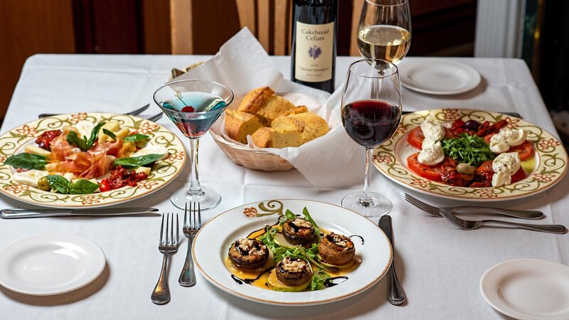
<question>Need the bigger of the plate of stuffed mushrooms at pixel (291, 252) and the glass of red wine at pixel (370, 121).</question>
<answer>plate of stuffed mushrooms</answer>
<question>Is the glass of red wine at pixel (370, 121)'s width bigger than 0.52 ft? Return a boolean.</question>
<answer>False</answer>
